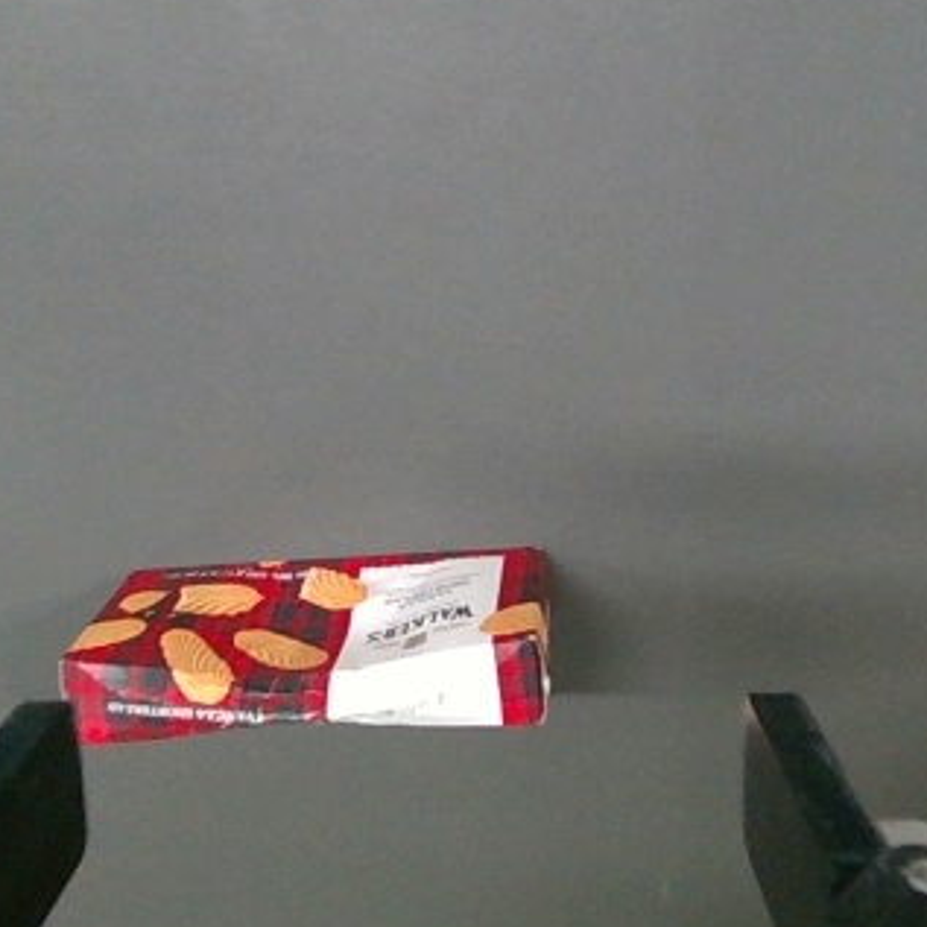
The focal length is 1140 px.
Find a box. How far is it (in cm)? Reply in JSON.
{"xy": [320, 644], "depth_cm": 51.0}
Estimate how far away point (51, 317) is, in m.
0.57
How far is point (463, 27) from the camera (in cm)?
53.4
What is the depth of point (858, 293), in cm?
54.5
